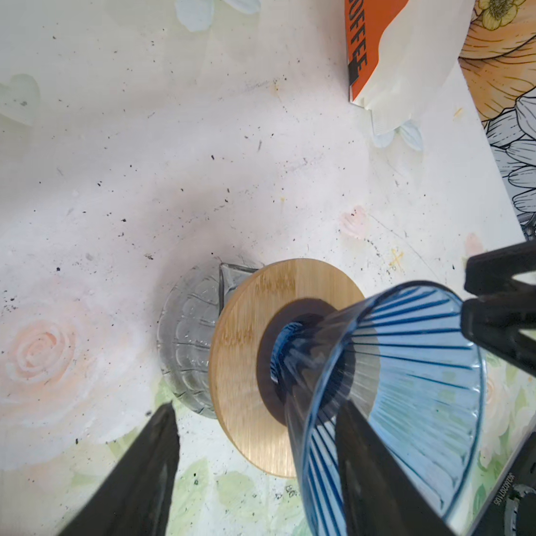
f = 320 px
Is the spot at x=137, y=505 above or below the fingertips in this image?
below
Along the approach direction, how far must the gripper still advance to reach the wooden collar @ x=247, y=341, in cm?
5.4 centimetres
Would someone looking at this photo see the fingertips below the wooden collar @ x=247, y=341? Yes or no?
yes
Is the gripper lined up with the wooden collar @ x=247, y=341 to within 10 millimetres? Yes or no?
no
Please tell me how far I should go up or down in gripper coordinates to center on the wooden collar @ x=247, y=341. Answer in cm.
2.0 centimetres down
